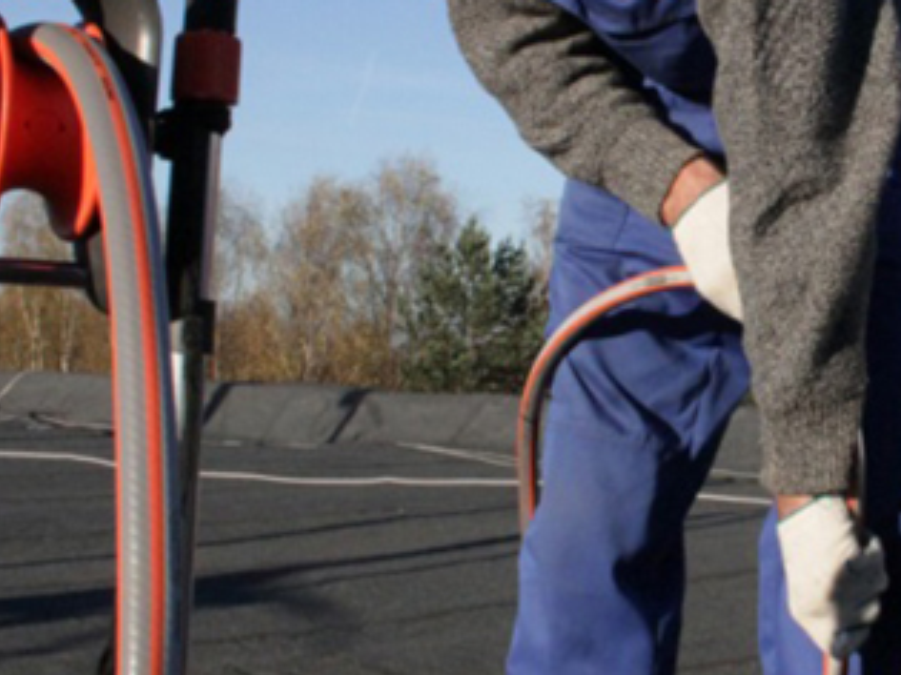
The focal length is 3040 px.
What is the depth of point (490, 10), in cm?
341.0
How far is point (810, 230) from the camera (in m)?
3.04
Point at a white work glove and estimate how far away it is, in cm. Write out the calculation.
Pixel: (830, 576)
Endpoints: (813, 501), (850, 653)
Apparent size = √((850 - 813)² + (653 - 501)²) = 156 px
Actual size ≈ 16.0 cm
Distance = focal length · actual size / apparent size = 3040 · 16.0 / 156 = 311.8 cm
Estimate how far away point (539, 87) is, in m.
3.40
